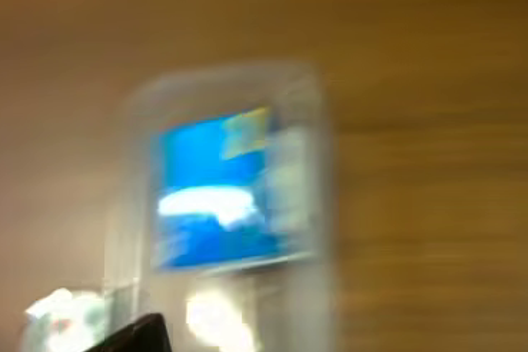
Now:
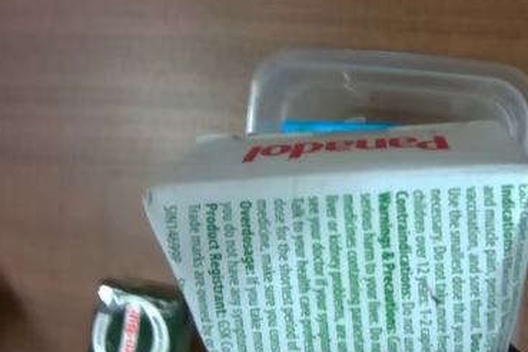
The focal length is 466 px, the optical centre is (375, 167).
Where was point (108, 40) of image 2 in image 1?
[40, 128]
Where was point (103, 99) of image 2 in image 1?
[37, 168]
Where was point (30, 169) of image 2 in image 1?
out of view
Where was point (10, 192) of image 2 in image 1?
out of view
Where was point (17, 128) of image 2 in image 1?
out of view
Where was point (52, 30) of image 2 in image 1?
out of view
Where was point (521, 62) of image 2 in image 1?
[325, 85]
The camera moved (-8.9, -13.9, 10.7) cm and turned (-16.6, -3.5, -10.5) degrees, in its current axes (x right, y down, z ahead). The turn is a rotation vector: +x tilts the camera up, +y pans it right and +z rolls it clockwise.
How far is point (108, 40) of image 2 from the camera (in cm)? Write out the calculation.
In image 1: (40, 128)
Lens distortion: small
Corrected for the turn = (40, 128) rotated by (16.6, 3.5, 10.5) degrees = (80, -73)
Shift in y = -73 - 40 = -113 px
Pixels from centre = -73 - 167 = -240 px
Depth = (focal length * move down - pixels from centre * move ahead) / shift = (466 * (-13.9) - (-240) * 10.7) / (-113) = (-6477.4 - (-2568)) / (-113) = -3909.4 / (-113) = 34.6 cm
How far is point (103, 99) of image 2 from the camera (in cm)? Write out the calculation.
In image 1: (37, 168)
Lens distortion: small
Corrected for the turn = (37, 168) rotated by (16.6, 3.5, 10.5) degrees = (78, -29)
Shift in y = -29 - 99 = -128 px
Pixels from centre = -29 - 167 = -196 px
Depth = (focal length * move down - pixels from centre * move ahead) / shift = (466 * (-13.9) - (-196) * 10.7) / (-128) = (-6477.4 - (-2097.2)) / (-128) = -4380.2 / (-128) = 34.2 cm
